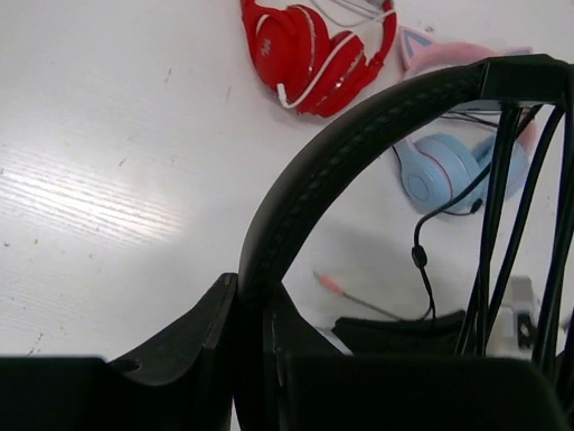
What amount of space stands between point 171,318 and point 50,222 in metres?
0.150

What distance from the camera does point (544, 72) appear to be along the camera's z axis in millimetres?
116

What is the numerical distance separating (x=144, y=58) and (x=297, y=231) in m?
0.403

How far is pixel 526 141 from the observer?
527mm

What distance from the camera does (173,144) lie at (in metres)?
0.451

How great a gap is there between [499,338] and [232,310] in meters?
0.298

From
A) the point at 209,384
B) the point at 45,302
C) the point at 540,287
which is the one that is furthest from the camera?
the point at 540,287

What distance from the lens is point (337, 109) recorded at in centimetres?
45.6

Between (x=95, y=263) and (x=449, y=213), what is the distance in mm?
383

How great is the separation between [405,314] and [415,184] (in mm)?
152

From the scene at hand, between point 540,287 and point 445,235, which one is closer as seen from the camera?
point 445,235

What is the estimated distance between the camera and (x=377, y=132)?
111 millimetres

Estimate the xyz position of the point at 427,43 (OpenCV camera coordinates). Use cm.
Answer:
(16.3, -19.9, 52.4)

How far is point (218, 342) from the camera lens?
0.086 metres

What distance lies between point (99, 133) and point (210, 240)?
15.3cm

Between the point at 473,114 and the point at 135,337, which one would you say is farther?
the point at 473,114

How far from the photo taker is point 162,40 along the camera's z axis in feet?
1.493

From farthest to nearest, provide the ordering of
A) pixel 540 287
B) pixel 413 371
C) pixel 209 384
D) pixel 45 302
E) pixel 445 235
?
1. pixel 540 287
2. pixel 445 235
3. pixel 45 302
4. pixel 209 384
5. pixel 413 371

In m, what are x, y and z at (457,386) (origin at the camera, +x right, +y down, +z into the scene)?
(0.013, 0.013, 0.033)

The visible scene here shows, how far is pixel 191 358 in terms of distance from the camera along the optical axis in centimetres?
7.5

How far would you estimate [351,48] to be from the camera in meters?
0.433

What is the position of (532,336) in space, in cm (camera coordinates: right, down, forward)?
(18.6, 9.2, 33.5)

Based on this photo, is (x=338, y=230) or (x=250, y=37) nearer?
(x=250, y=37)
